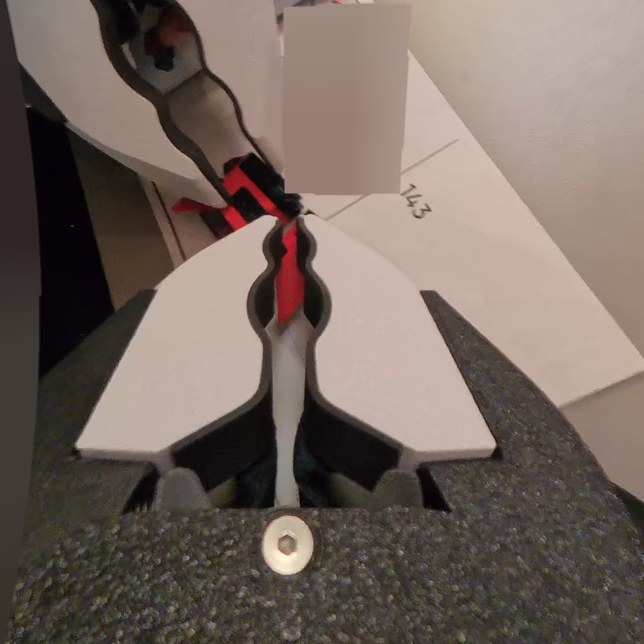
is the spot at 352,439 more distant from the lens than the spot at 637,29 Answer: No
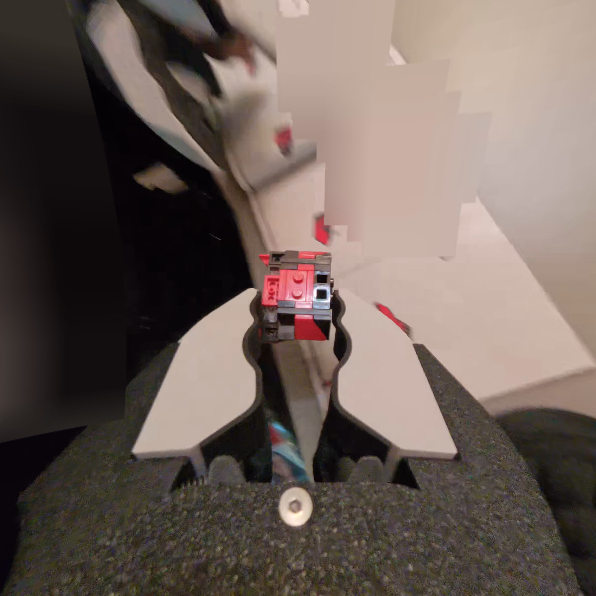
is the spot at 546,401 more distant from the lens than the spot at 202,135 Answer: No
